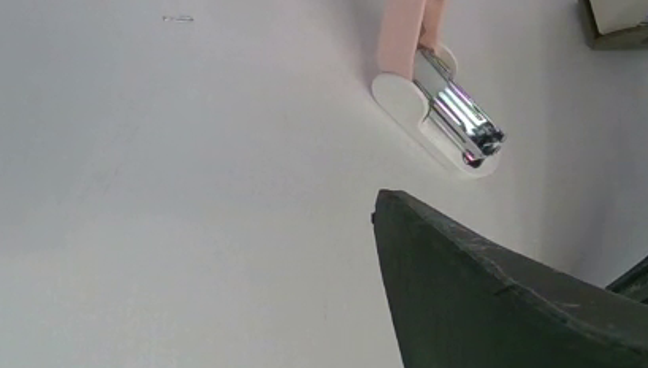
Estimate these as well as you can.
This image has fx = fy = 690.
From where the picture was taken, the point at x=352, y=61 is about 302 millimetres away.
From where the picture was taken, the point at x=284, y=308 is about 268 millimetres away.
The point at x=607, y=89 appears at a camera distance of 359 millimetres.
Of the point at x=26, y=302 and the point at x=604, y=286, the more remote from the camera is the point at x=604, y=286.
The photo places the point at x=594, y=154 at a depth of 347 millimetres.
